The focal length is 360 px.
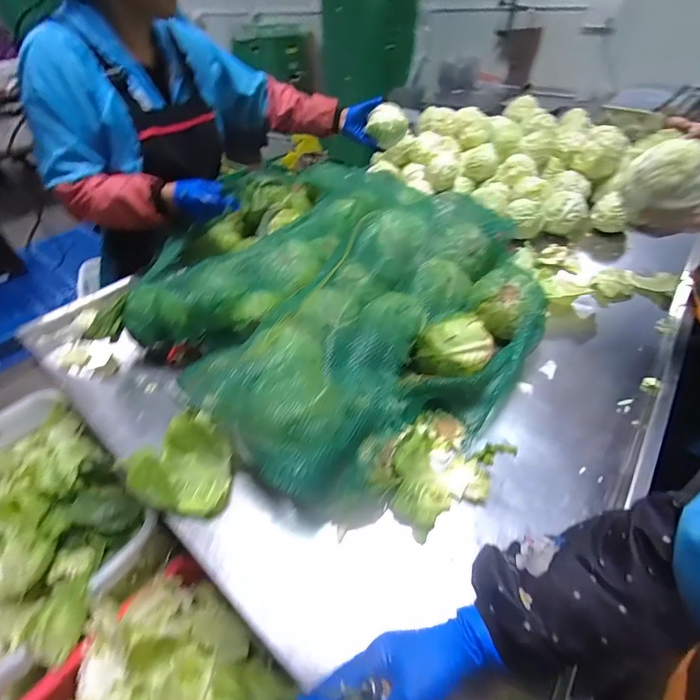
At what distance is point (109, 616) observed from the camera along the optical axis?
0.557 m

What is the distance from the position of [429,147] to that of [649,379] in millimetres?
1047

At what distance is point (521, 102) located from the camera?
142.5 centimetres

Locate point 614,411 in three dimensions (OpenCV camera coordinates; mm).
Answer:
(477, 111, 645)

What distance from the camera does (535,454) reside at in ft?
1.932

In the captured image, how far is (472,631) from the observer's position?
0.302 m

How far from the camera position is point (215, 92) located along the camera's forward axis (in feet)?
3.285

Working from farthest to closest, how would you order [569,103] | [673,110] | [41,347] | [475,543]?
[569,103], [673,110], [41,347], [475,543]

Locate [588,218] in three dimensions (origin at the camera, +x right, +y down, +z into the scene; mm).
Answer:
(728, -400, 1092)

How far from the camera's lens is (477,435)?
60.4 centimetres

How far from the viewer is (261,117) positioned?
3.644ft

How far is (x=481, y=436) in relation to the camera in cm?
60.3

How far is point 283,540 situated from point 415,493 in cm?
20.7

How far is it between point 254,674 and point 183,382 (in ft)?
1.615

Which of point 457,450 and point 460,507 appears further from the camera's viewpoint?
point 457,450

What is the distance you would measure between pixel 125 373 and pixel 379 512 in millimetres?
595

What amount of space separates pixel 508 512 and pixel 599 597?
252mm

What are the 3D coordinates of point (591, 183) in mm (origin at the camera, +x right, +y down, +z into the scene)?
(817, -563, 1209)

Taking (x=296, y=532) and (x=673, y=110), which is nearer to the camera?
(x=296, y=532)

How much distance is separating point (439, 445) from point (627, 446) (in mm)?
310

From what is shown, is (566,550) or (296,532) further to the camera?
(296,532)

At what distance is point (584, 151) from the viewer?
1.186 metres

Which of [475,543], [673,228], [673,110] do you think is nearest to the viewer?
[475,543]
